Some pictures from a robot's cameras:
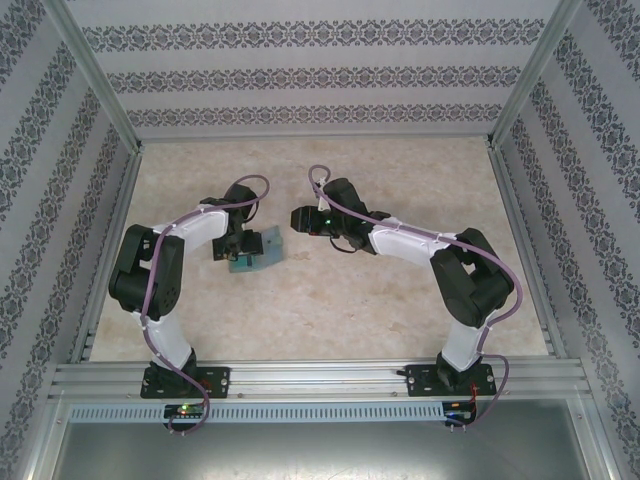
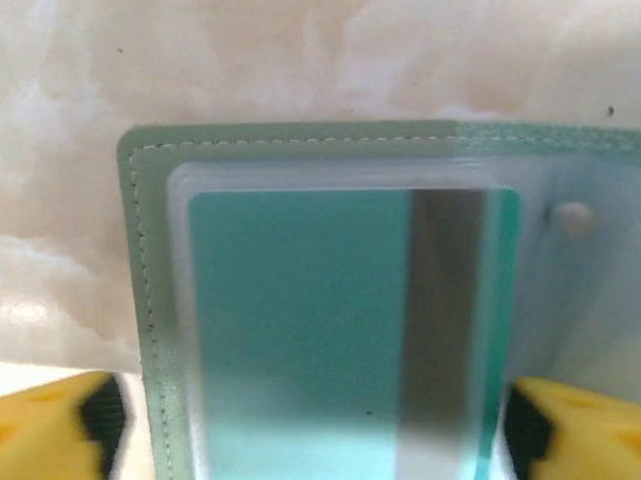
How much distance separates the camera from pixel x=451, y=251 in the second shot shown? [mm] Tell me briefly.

Maybe 80 mm.

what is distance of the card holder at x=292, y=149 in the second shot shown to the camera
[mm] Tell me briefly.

Maybe 86 mm.

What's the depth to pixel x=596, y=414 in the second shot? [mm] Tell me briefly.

75 mm or so.

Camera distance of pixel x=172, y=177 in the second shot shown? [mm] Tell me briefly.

It's about 85 mm away.

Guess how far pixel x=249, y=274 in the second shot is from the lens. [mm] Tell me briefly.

82 mm from the camera.

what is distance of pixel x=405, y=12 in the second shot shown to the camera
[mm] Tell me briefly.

Depth: 80 mm.

